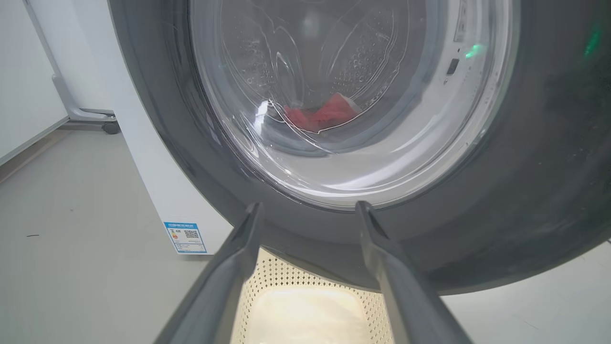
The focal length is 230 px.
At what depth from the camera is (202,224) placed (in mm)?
453

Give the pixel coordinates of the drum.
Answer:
[367, 57]
